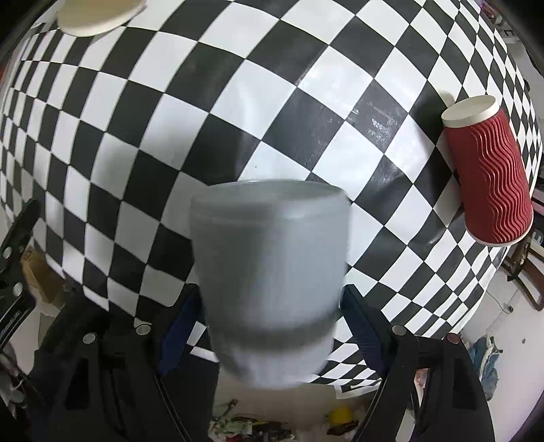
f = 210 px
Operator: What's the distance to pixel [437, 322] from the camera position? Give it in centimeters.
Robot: 23.0
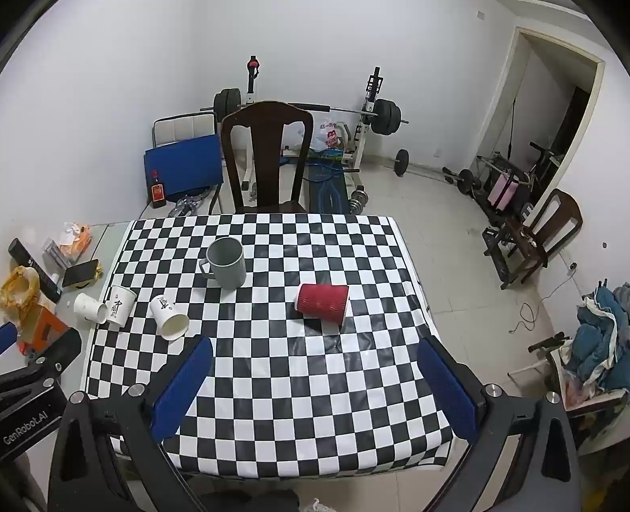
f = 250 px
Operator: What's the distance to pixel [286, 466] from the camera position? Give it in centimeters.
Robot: 32.6
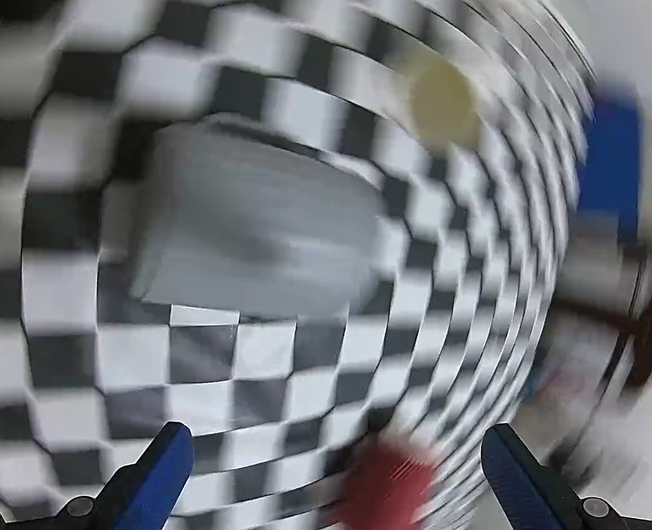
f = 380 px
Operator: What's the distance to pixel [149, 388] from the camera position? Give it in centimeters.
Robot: 21.1
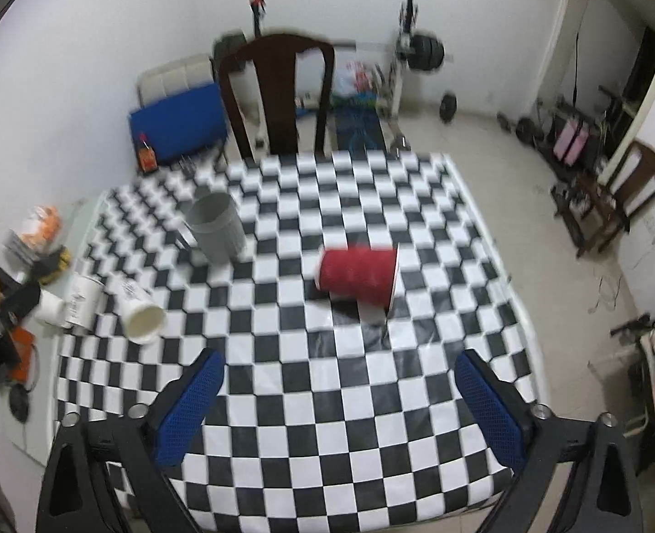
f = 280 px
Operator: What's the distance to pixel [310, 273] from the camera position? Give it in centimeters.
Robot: 43.8
